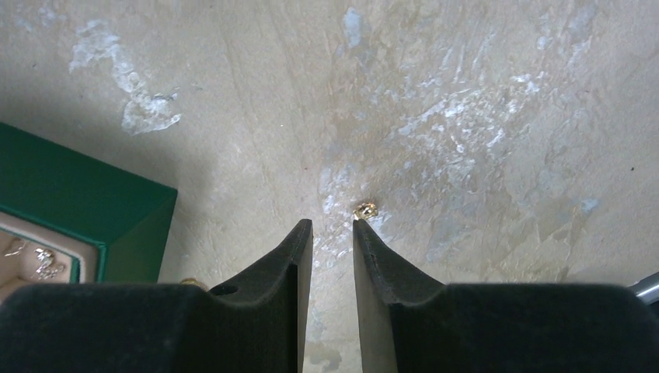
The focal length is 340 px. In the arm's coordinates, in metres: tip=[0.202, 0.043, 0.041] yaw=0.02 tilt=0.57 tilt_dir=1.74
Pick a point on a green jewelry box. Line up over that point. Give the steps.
Green jewelry box: pixel (85, 209)
Where the gripper would land: (338, 199)
Error right in the picture ~ -0.109 m
Error up in the picture ~ 0.008 m, after correcting for the viewing angle (in raw pixels, the point is below the landing spot)
Picture right, in the arm's axes = (cos(yaw), sin(yaw)) = (cos(0.02), sin(0.02)) = (1.000, 0.020)
Picture up, in the arm's axes = (-sin(yaw), cos(yaw)) = (-0.020, 1.000)
Move = error right * picture right + error up * picture up = -0.109 * (1.000, 0.020) + 0.008 * (-0.020, 1.000) = (-0.109, 0.006) m
Goal = tip + move = (0.202, 0.043) + (-0.109, 0.006) = (0.093, 0.049) m
Length of the move = sqrt((-0.109)**2 + 0.006**2) = 0.109 m
Lined up before the move (within 0.02 m)? 0.109 >= 0.02, so no
